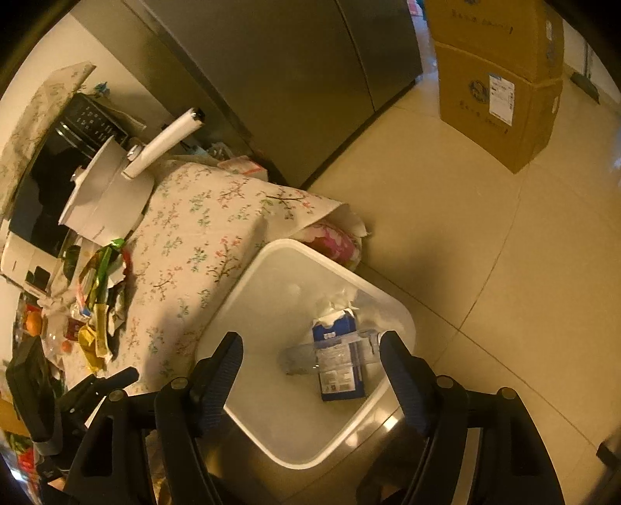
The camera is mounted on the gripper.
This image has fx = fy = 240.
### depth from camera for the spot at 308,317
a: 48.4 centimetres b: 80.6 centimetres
a

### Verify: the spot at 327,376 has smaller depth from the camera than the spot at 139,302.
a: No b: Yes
a

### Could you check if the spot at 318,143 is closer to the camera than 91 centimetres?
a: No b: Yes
b

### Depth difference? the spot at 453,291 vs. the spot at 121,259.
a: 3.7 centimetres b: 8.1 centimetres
b

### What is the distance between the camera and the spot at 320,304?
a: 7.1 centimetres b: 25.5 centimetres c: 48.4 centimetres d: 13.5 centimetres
c

